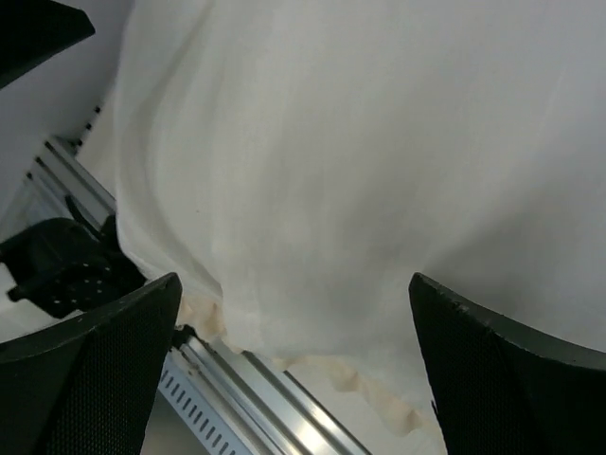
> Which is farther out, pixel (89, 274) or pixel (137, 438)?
pixel (89, 274)
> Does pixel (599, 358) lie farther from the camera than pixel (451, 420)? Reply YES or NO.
NO
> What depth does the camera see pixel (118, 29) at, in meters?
0.555
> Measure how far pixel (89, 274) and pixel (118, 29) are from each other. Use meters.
0.409
